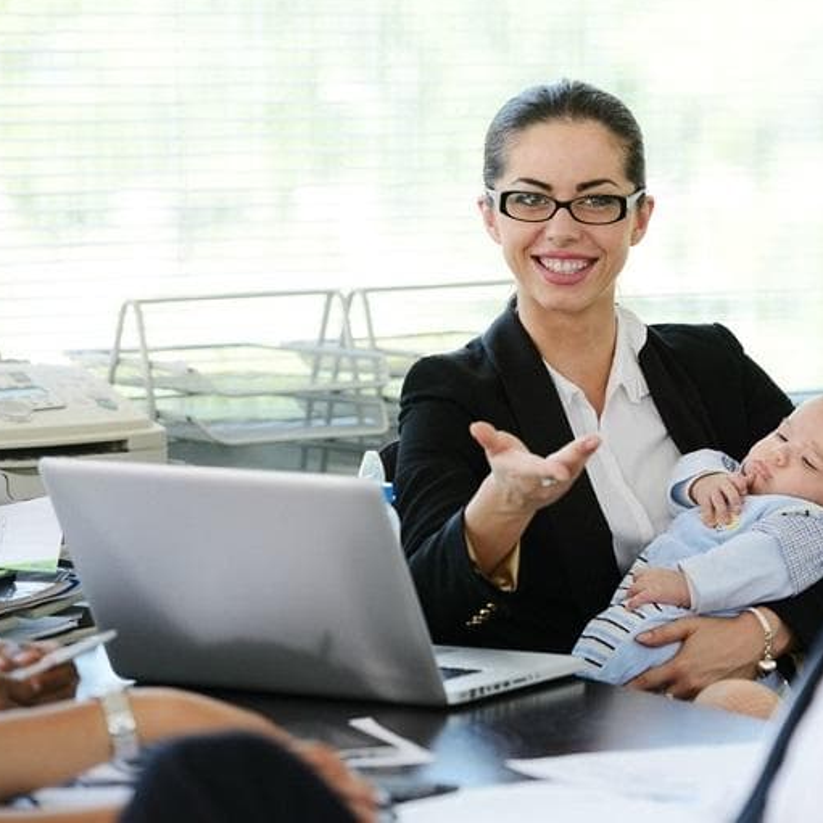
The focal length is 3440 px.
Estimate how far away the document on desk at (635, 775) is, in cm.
247.8
